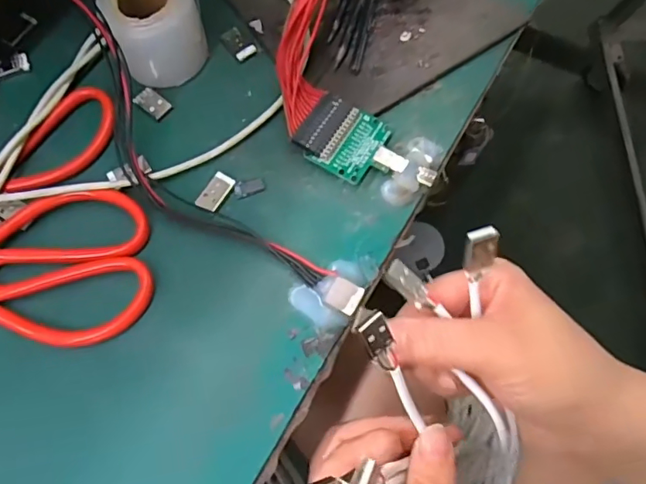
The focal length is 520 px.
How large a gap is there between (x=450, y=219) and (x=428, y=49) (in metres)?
0.77

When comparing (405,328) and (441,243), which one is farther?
(441,243)

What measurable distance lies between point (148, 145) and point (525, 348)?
207 mm

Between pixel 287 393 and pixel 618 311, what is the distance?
1.00 metres

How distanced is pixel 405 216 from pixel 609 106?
99.9 centimetres

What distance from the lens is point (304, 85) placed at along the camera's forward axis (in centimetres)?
26.3

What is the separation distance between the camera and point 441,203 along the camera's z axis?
103.5cm

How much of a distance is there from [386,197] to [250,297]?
8.2 cm

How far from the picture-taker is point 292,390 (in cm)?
22.6

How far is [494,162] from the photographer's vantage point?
984 mm

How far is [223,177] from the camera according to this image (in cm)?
26.2

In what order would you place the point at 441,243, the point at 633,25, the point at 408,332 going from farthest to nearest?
the point at 633,25
the point at 441,243
the point at 408,332

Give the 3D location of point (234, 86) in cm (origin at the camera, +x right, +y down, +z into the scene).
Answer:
(-4.9, -8.6, 28.6)

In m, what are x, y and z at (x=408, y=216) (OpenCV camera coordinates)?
(0.041, -0.012, 0.254)

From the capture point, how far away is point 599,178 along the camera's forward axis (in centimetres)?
110.4

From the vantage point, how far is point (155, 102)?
0.28 metres

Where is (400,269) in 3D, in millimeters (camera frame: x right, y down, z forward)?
(34, 12, 232)

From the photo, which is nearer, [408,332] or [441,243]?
[408,332]

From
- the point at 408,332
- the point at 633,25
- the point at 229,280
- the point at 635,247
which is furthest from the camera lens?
the point at 633,25

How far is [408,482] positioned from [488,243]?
0.11 m

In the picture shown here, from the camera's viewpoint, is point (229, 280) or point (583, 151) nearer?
point (229, 280)

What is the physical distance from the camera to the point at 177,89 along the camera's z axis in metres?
0.28

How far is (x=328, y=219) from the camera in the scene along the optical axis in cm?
25.5
